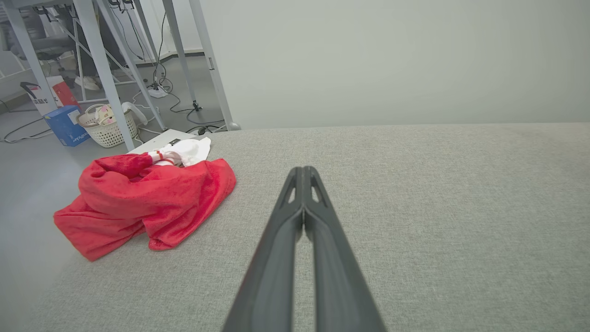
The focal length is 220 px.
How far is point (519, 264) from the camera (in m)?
0.192
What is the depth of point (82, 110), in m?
1.131
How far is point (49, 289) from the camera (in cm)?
22.2
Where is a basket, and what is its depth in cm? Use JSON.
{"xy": [108, 129], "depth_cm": 104.0}
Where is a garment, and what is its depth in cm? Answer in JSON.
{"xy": [143, 198], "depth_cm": 21.0}
